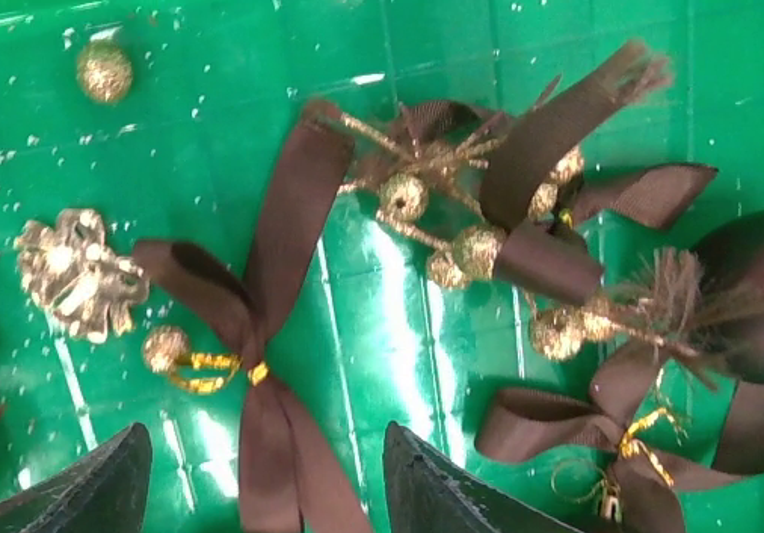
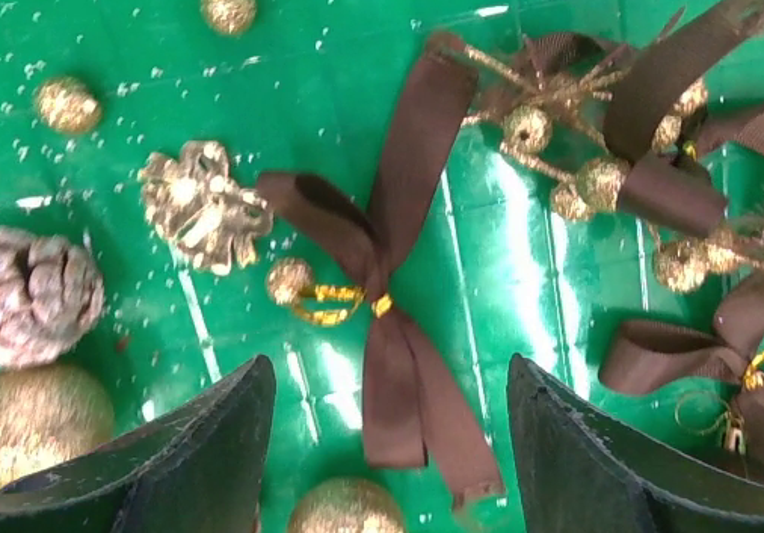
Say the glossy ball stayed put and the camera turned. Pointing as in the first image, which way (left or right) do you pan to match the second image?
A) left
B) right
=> A
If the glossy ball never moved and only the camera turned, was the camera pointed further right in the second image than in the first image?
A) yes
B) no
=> B
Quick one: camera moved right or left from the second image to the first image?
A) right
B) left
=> A
